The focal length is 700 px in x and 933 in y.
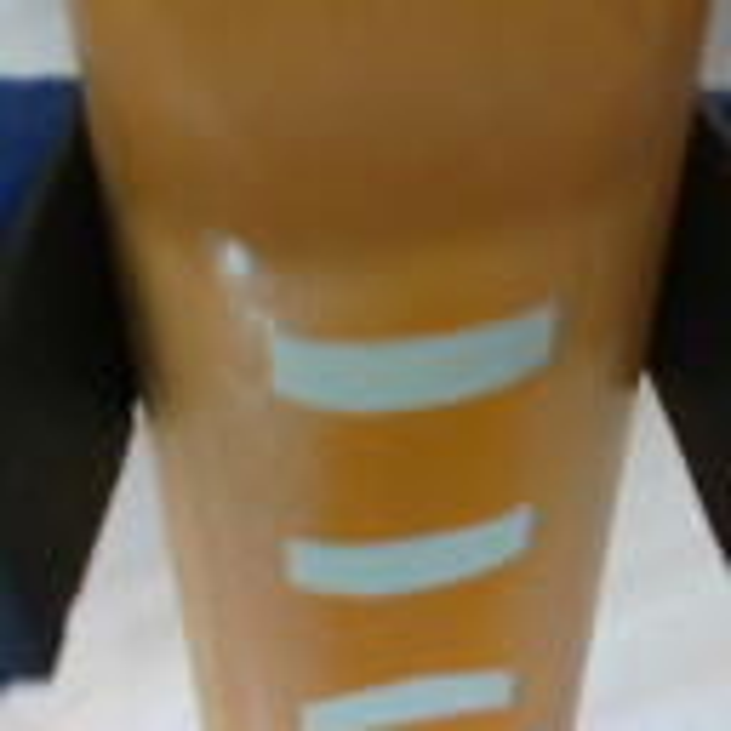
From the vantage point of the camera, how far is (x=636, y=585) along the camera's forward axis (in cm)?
13.7

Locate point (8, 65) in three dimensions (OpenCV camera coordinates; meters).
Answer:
(-0.040, -0.025, 0.080)

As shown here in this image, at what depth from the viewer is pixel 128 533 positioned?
0.113 meters

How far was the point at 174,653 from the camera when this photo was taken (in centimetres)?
12.6

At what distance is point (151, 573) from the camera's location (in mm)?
117

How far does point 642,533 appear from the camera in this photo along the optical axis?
13.1 centimetres

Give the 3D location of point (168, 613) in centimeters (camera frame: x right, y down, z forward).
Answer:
(-3.4, 3.2, 12.2)

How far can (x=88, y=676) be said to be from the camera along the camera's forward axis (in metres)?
0.125

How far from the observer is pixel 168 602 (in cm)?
12.1

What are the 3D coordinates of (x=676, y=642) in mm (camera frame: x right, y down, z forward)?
(64, 43, 146)

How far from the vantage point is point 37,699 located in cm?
12.6

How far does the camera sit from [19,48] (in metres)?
0.079

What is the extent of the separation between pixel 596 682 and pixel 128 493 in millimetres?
100
